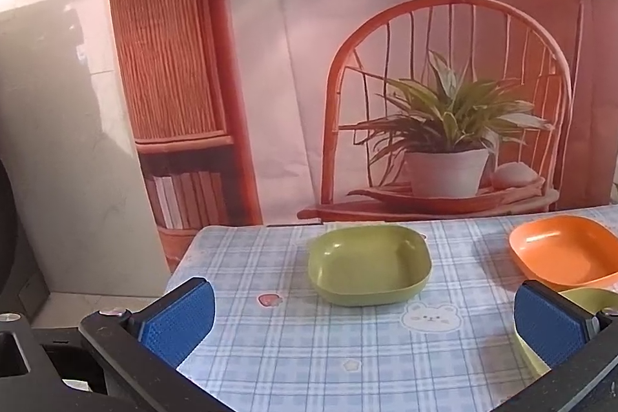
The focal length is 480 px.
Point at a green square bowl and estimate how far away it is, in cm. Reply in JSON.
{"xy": [362, 263], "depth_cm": 62.3}
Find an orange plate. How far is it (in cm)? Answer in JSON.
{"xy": [563, 252], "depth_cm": 60.9}
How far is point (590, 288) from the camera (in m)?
0.49
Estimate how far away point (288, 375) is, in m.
0.45
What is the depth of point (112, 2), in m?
0.67
